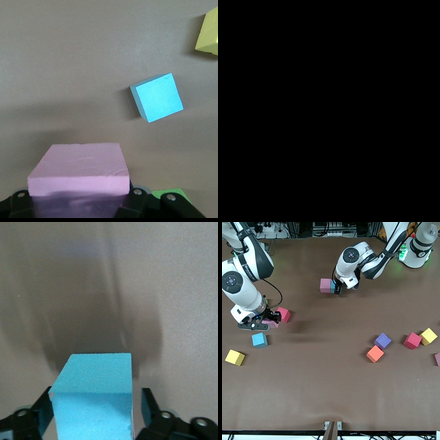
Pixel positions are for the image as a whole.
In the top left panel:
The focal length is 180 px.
Operator: Does point [147, 17] lie farther from the camera than point [145, 178]?
Robot: No.
Operator: What's the 3D distance point [177, 118] to the loose blue block at pixel [157, 97], in inches? No need to be exact.
Robot: 4 inches.
Operator: Point [147, 17] from point [145, 178], distance, in inches? No need to be exact.
Robot: 12 inches.
